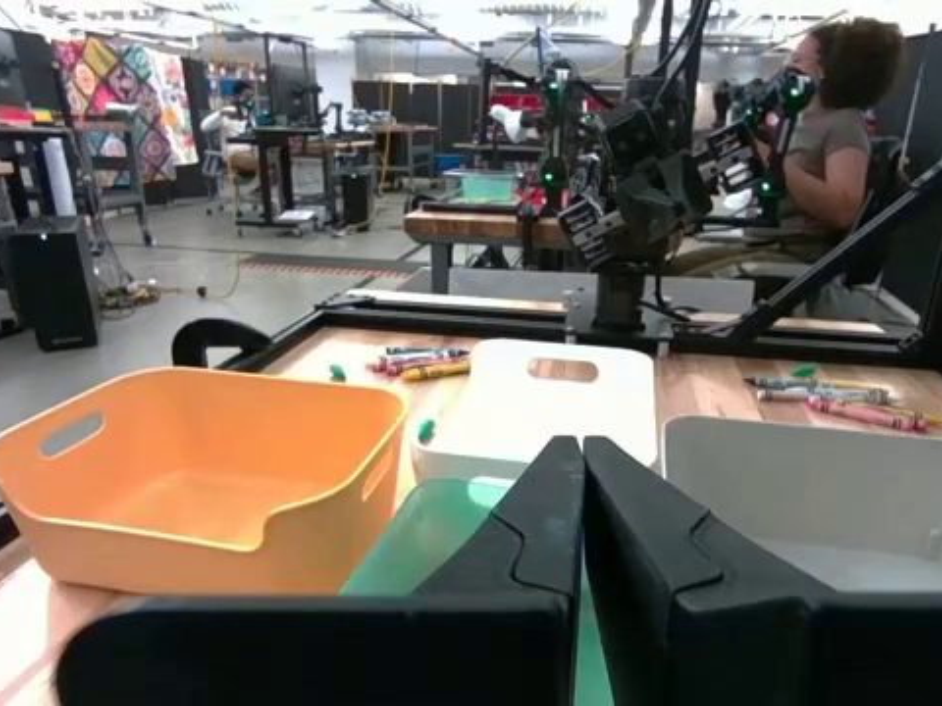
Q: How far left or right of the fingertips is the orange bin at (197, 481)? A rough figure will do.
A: From here, 24 cm to the left.
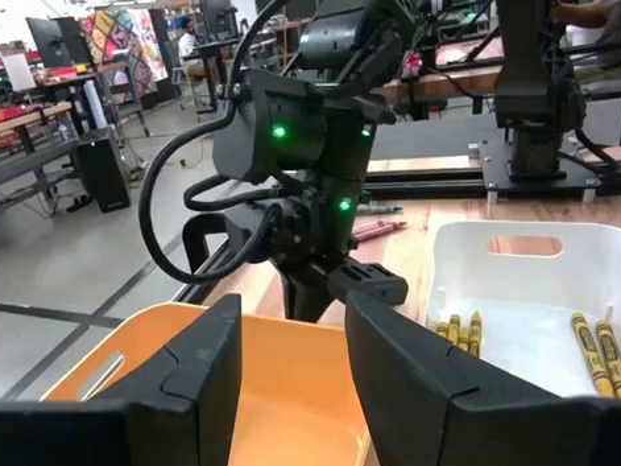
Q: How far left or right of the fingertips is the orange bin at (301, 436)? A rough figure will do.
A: From here, 2 cm to the right.
